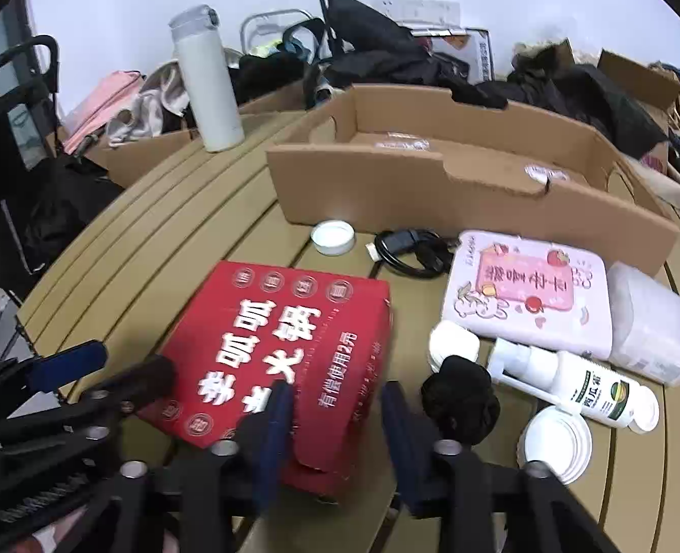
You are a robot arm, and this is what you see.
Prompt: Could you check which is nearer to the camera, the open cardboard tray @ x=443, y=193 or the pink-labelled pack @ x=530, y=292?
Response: The pink-labelled pack.

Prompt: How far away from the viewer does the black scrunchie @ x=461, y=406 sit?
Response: 4.4 inches.

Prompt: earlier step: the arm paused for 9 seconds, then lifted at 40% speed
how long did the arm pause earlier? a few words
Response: 9 seconds

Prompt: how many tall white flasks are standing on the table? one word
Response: one

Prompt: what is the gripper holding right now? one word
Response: nothing

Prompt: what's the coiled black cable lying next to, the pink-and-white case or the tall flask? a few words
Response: the pink-and-white case

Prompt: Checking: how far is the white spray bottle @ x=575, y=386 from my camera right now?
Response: 4.4 inches.

